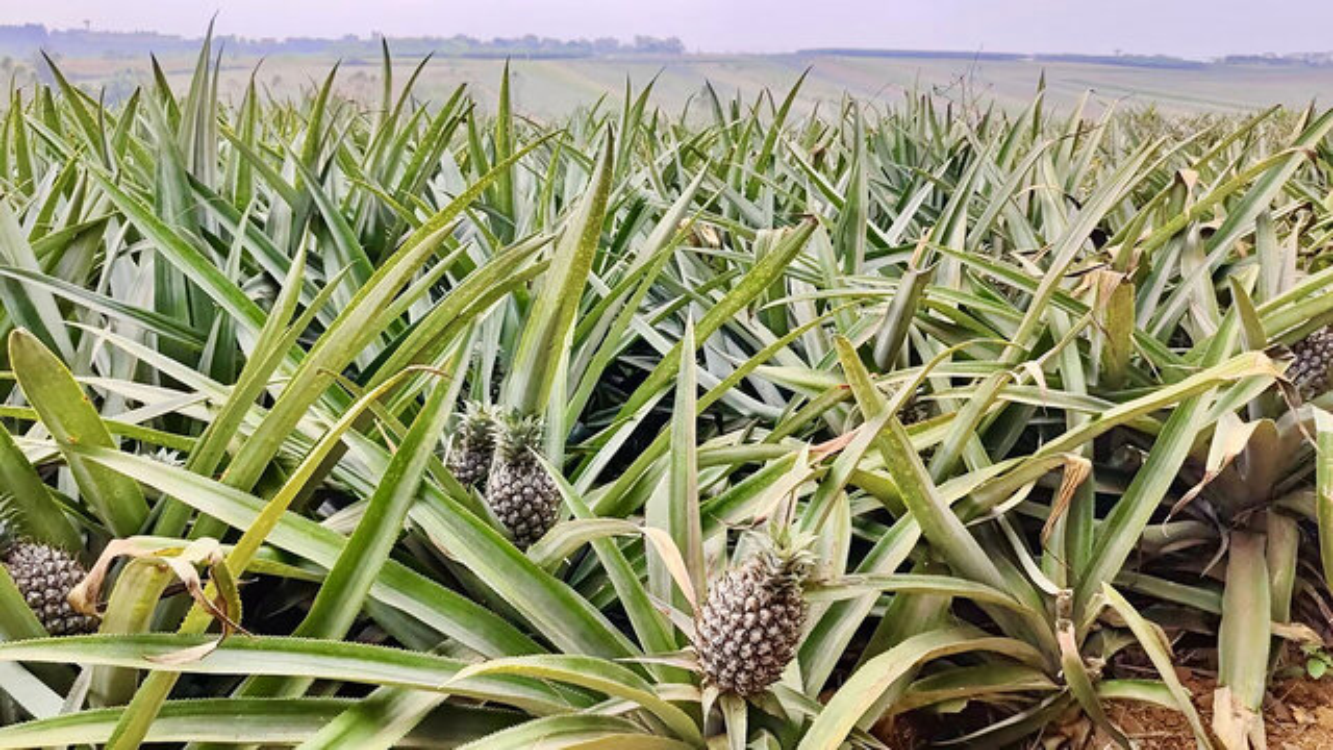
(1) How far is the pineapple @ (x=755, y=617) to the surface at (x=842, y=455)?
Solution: 0.31 m or so.
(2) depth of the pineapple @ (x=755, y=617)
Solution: I'd say 1.44 m.
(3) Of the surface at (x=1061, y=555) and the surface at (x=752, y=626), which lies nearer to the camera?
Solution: That's the surface at (x=752, y=626).
